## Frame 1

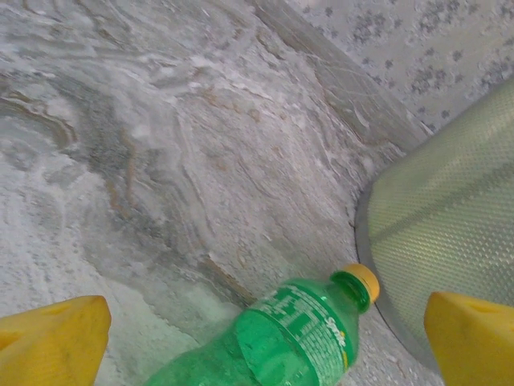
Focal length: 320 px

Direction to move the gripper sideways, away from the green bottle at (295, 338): left.
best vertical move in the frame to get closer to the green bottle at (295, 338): down
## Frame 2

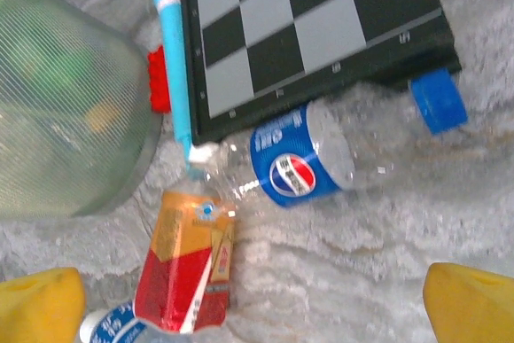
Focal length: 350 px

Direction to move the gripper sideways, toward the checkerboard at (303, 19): right.
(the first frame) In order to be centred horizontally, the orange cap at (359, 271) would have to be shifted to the left.
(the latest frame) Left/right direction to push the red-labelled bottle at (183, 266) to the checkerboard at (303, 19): right.
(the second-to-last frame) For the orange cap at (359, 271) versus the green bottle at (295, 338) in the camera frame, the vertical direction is up.
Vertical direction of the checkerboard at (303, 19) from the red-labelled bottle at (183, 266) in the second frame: up
